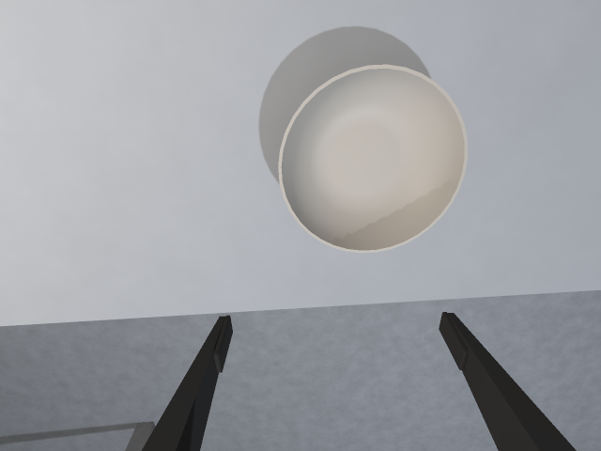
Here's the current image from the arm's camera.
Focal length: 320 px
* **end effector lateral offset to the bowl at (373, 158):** 2 in to the right
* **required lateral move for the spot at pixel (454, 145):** Right
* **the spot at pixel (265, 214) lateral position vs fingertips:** 2 in to the left
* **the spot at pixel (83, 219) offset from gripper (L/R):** 10 in to the left
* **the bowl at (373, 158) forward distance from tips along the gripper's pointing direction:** 9 in
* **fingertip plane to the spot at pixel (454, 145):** 8 in
